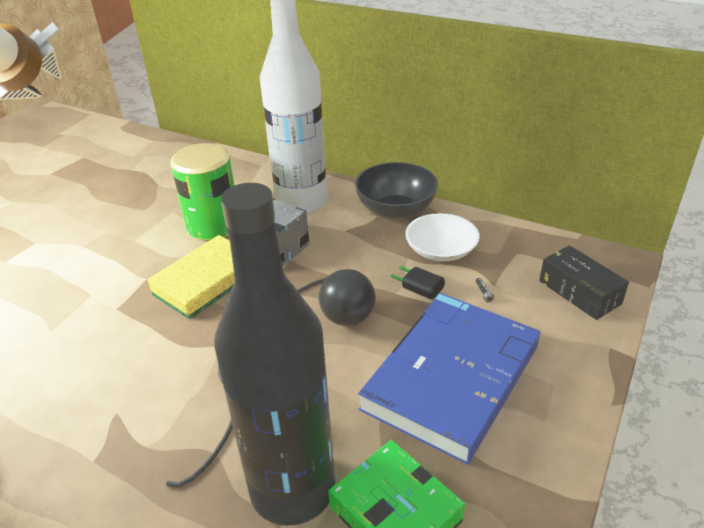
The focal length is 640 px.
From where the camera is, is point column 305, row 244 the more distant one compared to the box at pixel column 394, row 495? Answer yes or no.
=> yes
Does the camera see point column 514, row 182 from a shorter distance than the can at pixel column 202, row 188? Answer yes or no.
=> no
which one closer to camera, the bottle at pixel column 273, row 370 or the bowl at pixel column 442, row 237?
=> bottle
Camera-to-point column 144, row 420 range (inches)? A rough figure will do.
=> 25
